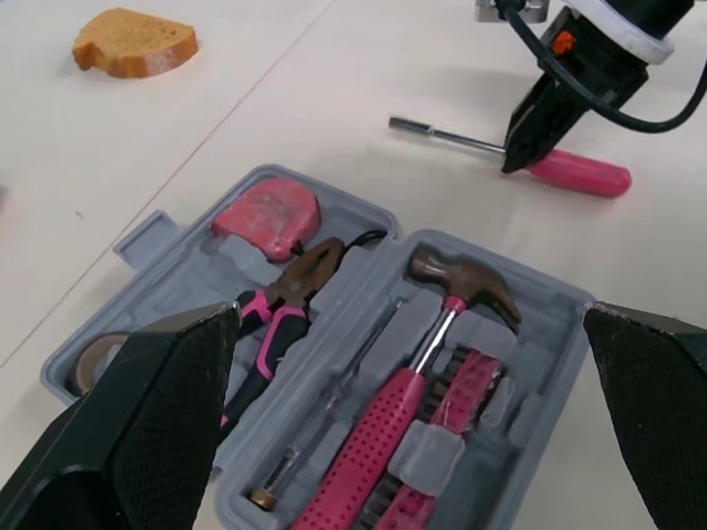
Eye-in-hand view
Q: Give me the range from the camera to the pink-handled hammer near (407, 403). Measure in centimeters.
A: 24.9
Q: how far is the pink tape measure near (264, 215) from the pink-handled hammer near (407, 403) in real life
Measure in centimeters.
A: 15.7
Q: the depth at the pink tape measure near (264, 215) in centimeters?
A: 33.3
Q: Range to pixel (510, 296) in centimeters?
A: 28.4
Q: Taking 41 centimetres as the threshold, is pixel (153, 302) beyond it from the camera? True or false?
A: false
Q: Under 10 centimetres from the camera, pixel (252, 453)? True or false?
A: false
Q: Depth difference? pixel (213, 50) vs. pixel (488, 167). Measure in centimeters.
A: 13.7
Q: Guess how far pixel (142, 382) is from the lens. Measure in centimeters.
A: 6.5
